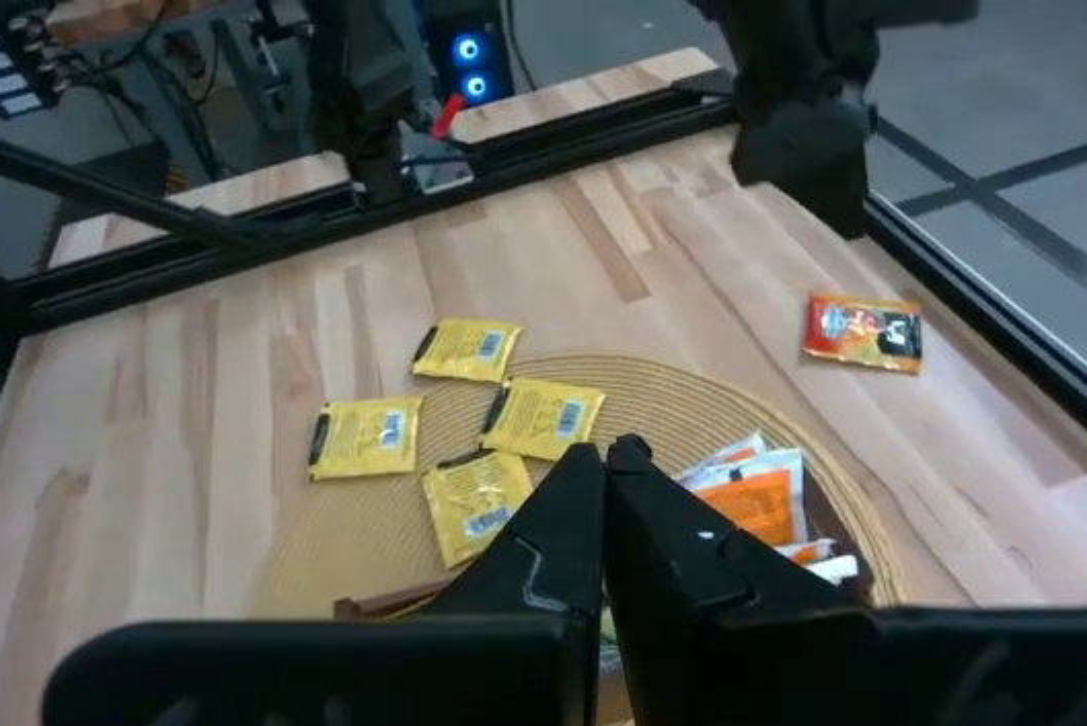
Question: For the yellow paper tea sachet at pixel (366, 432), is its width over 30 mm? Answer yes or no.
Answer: Yes.

